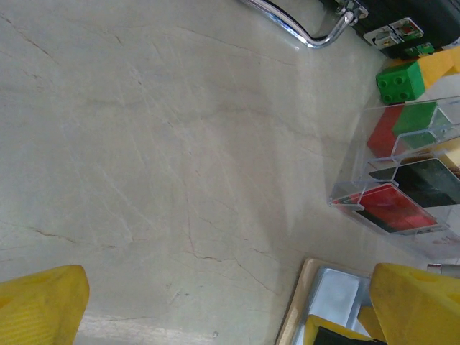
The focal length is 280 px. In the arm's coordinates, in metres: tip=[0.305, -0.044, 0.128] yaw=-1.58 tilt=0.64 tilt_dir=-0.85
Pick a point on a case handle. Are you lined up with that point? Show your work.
Case handle: pixel (310, 43)
Spot straight below the gripper: (146, 220)
Gap right in the picture ≈ 0.132 m
Gap up in the picture ≈ 0.135 m
Picture right, in the arm's axes = (cos(yaw), sin(yaw)) = (cos(-1.58), sin(-1.58)) = (-0.009, -1.000)
Picture up, in the arm's axes = (-sin(yaw), cos(yaw)) = (1.000, -0.009)
Move = gap right × picture right + gap up × picture up = 0.132 × (-0.009, -1.000) + 0.135 × (1.000, -0.009) = (0.134, -0.133) m
Target = tip + move = (0.305, -0.044) + (0.134, -0.133) = (0.439, -0.177) m
Length of the move = √(0.134² + (-0.133)²) = 0.189 m
Lined up (within 0.02 m)? 0.189 ≥ 0.02, so no
